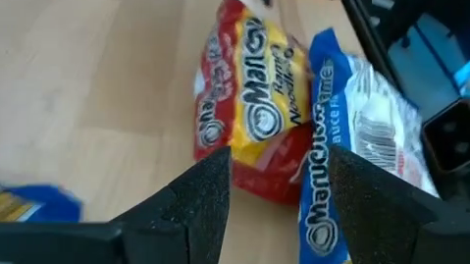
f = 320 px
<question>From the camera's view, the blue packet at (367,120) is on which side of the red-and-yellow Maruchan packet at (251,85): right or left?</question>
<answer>right</answer>
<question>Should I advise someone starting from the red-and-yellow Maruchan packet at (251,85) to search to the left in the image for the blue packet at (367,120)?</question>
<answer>no</answer>
